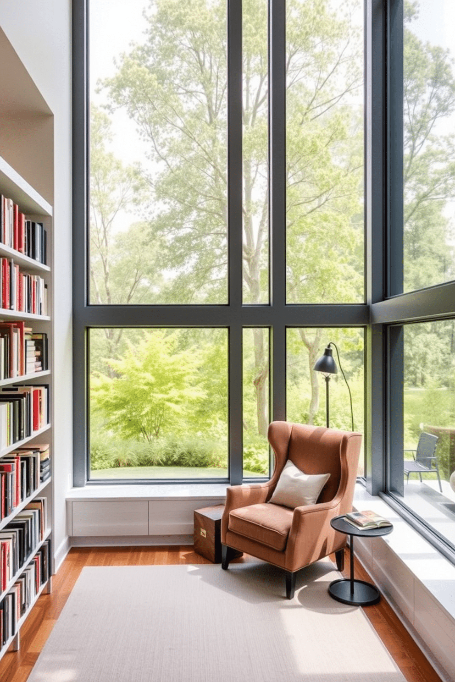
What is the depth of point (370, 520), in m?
3.332
